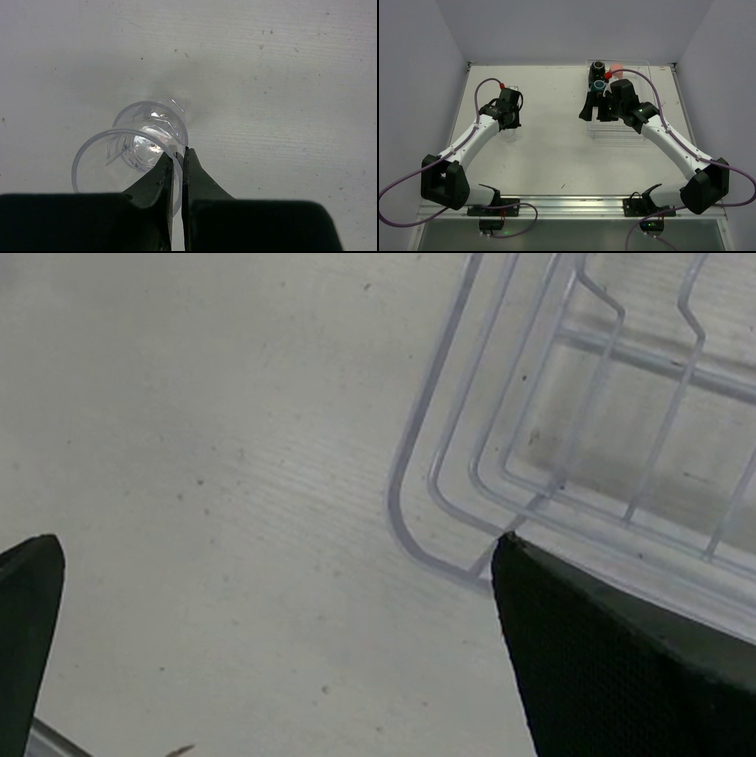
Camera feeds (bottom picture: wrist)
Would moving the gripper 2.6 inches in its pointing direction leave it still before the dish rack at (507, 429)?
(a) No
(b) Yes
b
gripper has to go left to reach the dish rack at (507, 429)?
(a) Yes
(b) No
b
